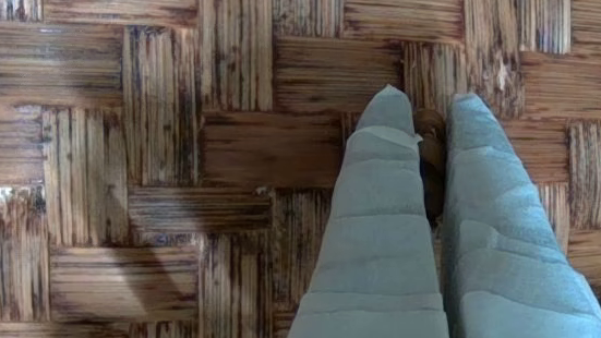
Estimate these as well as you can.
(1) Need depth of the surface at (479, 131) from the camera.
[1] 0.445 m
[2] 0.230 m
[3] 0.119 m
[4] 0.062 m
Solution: 3
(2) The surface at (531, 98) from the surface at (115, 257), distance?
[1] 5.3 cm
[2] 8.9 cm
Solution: 2
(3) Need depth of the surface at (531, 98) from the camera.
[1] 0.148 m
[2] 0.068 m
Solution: 1
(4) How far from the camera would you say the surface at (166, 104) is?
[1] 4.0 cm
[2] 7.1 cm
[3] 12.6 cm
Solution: 3
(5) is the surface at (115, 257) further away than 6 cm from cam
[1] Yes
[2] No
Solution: 1
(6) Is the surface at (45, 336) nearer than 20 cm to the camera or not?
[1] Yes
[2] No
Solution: 1
